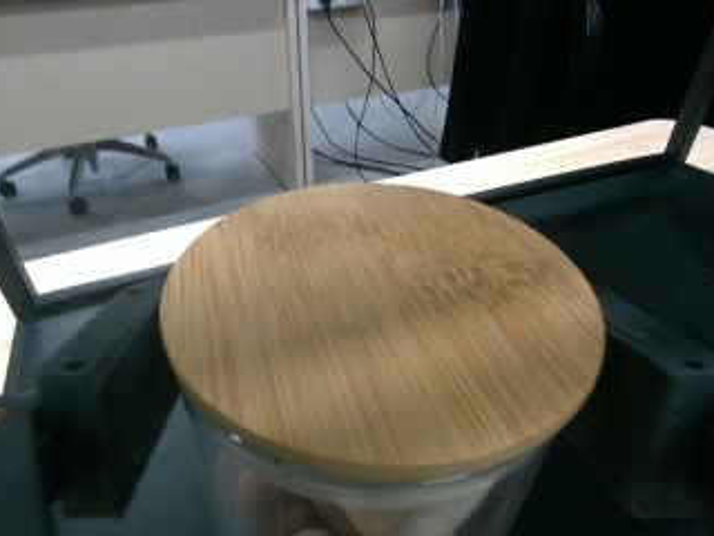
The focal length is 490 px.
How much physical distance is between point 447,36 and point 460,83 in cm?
40.3

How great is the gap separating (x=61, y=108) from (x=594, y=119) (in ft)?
4.382

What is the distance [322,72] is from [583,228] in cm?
134.9

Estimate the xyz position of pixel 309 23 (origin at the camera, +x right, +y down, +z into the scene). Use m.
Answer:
(-0.138, -0.695, 1.366)

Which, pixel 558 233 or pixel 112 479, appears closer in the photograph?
pixel 112 479

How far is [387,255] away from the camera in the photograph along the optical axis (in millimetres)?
71

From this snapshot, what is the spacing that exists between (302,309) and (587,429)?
2.11 inches

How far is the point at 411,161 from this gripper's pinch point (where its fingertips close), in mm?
1809

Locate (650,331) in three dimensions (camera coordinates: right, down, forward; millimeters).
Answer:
(43, 9, 75)

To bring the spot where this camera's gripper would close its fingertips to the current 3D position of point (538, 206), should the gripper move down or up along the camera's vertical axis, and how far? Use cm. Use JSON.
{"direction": "up", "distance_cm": 4.2}

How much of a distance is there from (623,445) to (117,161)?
215.6 centimetres

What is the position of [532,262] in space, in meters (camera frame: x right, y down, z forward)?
(0.025, -0.001, 0.071)

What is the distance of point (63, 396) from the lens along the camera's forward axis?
60 mm

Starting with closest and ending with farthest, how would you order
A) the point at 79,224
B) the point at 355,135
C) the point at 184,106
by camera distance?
the point at 184,106 < the point at 79,224 < the point at 355,135

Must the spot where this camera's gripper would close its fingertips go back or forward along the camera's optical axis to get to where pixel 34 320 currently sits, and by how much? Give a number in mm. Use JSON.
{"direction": "forward", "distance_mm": 77}

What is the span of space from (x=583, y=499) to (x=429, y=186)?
0.704ft

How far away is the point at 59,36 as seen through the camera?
110.0cm

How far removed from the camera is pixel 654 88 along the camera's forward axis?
107.6 centimetres

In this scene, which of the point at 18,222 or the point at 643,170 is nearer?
the point at 643,170

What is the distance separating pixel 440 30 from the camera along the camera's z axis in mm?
1541

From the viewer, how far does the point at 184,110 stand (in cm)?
132.6

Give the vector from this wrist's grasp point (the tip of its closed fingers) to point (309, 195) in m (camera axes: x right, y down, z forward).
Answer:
(-0.009, -0.020, -0.028)

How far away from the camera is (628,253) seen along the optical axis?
9.63 inches

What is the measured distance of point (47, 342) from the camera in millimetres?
182

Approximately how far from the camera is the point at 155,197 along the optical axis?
5.468 ft

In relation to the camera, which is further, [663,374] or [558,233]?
[558,233]

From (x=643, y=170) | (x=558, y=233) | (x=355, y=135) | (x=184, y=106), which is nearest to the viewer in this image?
(x=558, y=233)
